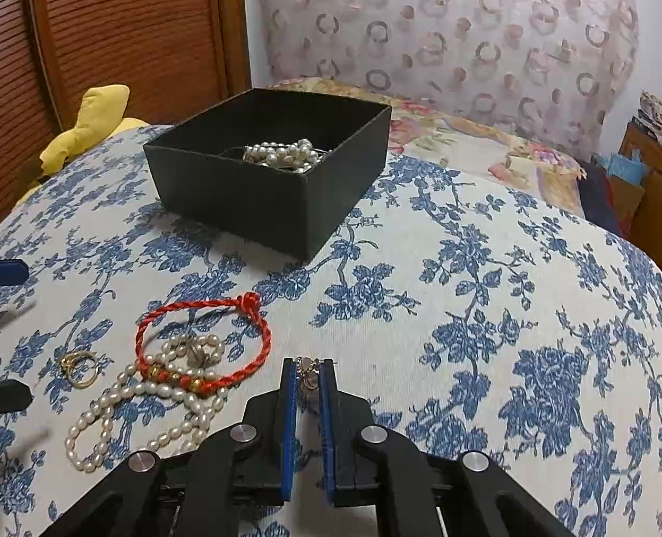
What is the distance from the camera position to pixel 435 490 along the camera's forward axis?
6.3cm

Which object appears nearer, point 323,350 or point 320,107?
point 323,350

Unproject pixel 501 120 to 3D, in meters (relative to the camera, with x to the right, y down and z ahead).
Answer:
(1.038, -0.904, 1.635)

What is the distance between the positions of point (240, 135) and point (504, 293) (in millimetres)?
242

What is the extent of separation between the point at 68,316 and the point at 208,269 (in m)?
0.099

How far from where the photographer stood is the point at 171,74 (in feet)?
2.925

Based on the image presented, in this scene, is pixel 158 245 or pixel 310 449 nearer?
pixel 310 449

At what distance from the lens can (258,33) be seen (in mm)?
1780

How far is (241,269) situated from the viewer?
0.181 meters

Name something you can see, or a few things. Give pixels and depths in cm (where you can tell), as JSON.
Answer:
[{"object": "small chain pendant", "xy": [308, 376]}, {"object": "black box", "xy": [268, 191], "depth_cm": 16.0}, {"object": "gold ring", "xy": [78, 366]}, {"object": "pearl necklace", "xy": [139, 408]}]

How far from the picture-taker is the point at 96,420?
113 millimetres

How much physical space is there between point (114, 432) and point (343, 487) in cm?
11.3

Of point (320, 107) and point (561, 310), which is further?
point (320, 107)

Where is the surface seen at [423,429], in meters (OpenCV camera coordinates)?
(0.040, 0.066, 0.120)

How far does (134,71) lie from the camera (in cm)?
74.5

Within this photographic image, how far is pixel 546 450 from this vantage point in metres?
0.108

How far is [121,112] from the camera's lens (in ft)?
1.775

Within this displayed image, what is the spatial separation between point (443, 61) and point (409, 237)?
1904mm
